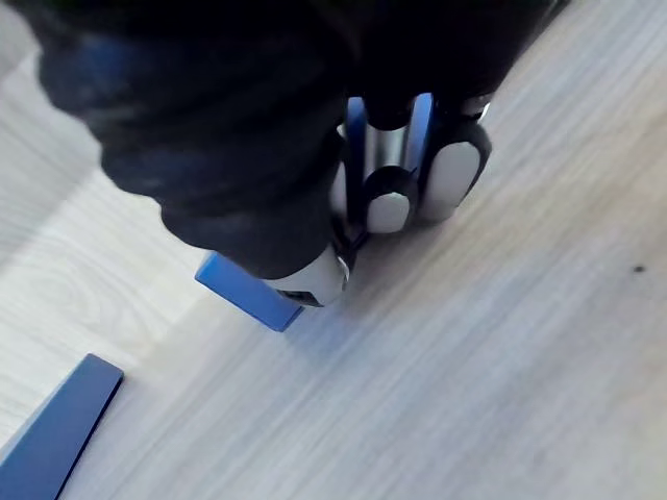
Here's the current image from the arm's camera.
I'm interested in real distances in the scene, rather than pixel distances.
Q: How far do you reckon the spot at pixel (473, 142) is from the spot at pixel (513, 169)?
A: 0.9 in
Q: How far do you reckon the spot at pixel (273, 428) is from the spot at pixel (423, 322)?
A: 2.2 in
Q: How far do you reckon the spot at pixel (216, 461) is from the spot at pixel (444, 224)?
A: 4.3 in
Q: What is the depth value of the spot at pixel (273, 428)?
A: 3.8 in
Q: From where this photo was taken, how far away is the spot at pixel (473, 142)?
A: 3.3 in
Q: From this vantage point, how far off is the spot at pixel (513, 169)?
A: 3.8 in
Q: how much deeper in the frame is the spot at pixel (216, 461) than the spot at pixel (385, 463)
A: 1.7 in
